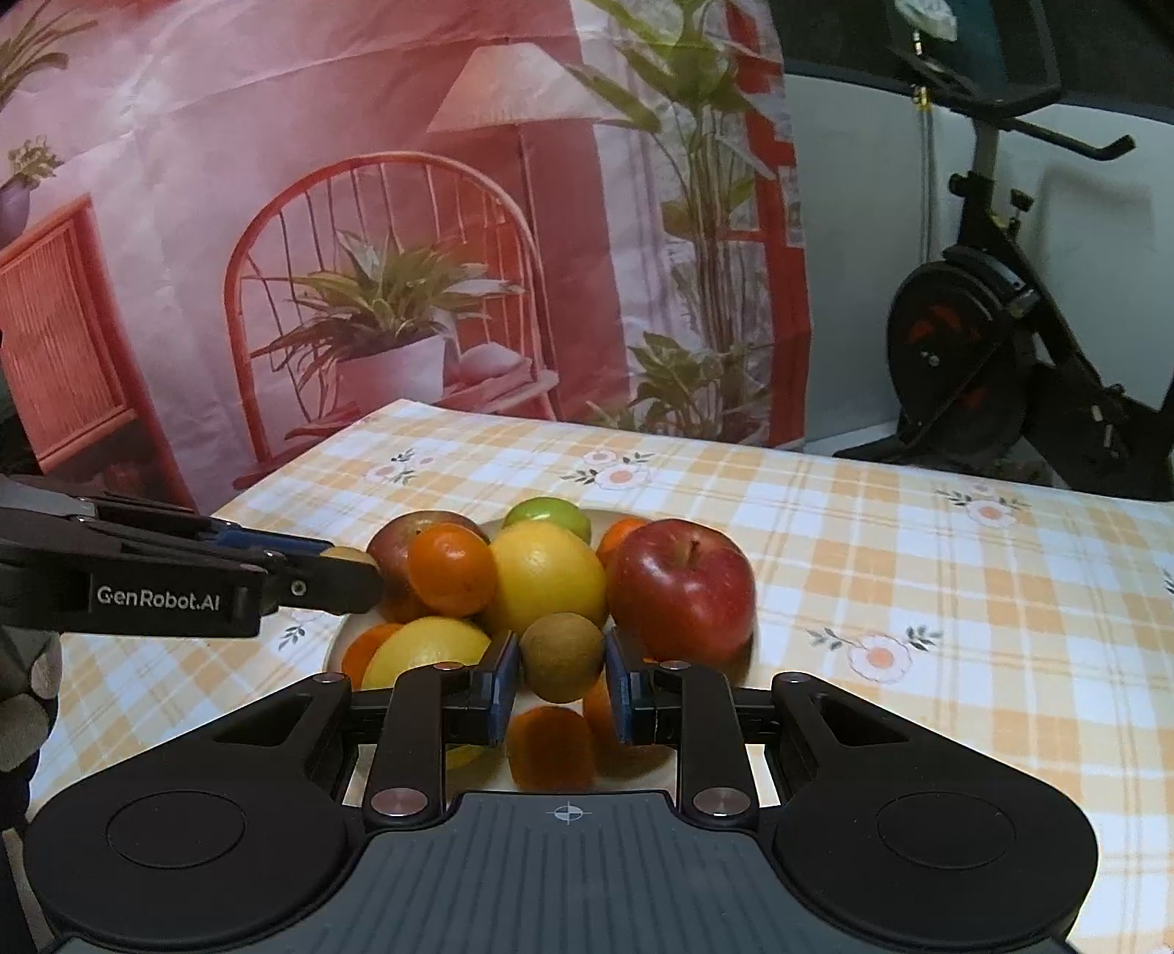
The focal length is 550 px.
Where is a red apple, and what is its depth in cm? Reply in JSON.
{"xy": [679, 577], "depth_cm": 20.2}
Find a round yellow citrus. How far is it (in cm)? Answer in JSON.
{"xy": [548, 571], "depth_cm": 22.4}
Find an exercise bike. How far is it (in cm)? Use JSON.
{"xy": [976, 389], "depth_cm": 92.6}
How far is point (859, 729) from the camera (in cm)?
7.2
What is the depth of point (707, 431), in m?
0.887
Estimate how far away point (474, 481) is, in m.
0.423
